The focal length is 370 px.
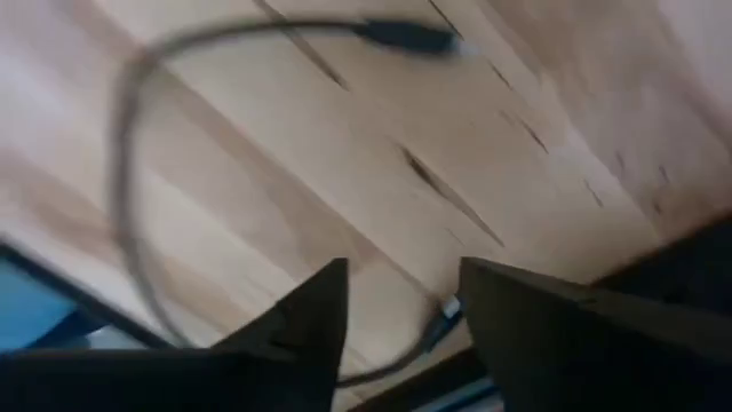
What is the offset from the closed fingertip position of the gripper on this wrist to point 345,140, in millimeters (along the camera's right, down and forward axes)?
(-19, -44, 29)

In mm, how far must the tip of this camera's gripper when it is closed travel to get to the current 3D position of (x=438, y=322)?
81

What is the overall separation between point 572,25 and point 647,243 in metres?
0.088

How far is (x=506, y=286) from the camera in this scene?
0.268 ft

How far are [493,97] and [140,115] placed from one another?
13.4 cm

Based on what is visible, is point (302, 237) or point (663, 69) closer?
point (663, 69)

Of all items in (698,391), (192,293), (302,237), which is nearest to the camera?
(698,391)

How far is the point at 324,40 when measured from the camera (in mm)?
122

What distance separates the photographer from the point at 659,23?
0.106 meters

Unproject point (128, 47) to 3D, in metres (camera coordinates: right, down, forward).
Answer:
(-0.086, -0.058, 0.132)

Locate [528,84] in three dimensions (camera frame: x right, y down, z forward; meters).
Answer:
(0.052, -0.040, 0.119)

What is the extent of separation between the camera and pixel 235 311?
0.196 meters

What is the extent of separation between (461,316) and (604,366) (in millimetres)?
125

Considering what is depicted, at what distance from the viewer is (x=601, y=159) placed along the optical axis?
0.128 meters

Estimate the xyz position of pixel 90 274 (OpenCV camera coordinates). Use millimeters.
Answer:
(-148, 35, 196)

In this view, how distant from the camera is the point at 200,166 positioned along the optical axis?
0.153 meters

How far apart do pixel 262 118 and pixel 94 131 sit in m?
0.075

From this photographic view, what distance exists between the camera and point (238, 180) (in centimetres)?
15.3

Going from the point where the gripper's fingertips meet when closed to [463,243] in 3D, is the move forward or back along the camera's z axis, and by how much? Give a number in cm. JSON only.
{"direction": "forward", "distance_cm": 4.4}

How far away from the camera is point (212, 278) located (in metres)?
0.185

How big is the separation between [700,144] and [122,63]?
0.667 feet

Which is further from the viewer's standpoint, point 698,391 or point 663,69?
point 663,69

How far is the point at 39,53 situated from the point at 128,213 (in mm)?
70

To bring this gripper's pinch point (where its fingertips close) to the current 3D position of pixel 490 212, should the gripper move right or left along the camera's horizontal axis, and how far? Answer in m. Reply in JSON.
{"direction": "right", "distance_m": 0.037}

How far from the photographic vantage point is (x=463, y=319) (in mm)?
174

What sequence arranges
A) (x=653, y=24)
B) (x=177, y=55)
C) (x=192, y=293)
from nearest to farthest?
(x=653, y=24), (x=177, y=55), (x=192, y=293)

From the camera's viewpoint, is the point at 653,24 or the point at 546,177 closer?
the point at 653,24
